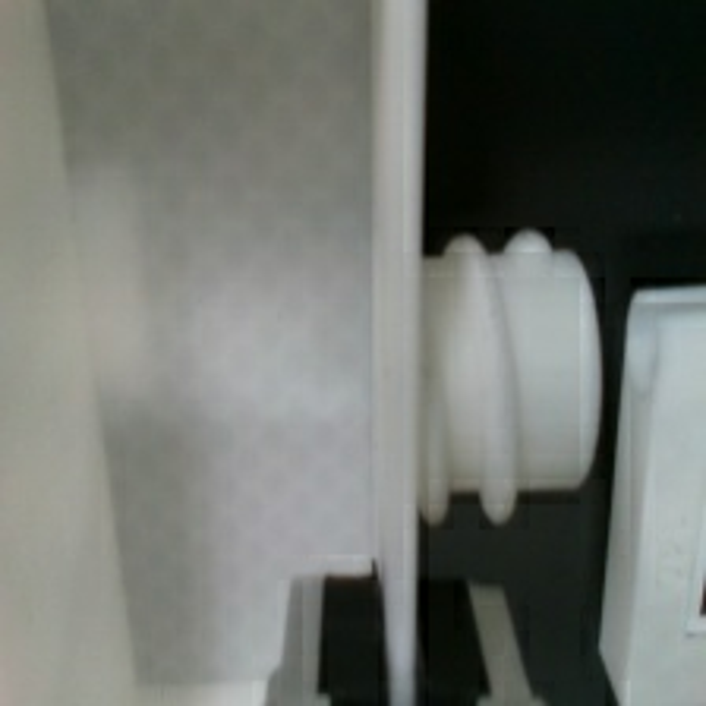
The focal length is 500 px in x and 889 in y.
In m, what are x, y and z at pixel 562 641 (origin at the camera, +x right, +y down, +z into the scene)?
(0.050, 0.041, 0.122)

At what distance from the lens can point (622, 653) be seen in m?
0.113

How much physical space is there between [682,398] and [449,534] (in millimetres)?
49

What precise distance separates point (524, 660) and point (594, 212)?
0.210ft

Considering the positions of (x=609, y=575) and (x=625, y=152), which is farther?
(x=609, y=575)

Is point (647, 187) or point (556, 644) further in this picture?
point (556, 644)

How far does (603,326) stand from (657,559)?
0.029 meters

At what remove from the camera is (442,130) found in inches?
3.81

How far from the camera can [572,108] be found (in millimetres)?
96

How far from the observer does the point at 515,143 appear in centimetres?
9.7

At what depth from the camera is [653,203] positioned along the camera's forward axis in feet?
0.325

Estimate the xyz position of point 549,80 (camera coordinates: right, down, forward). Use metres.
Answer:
(0.036, -0.028, 0.095)

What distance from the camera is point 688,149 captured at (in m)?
0.097

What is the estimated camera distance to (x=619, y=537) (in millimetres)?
113

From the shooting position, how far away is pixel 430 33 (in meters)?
0.093

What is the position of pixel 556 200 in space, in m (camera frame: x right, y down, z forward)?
(0.039, -0.016, 0.099)

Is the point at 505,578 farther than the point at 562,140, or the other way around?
the point at 505,578

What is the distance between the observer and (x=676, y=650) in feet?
0.354

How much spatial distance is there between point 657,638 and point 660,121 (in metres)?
0.061
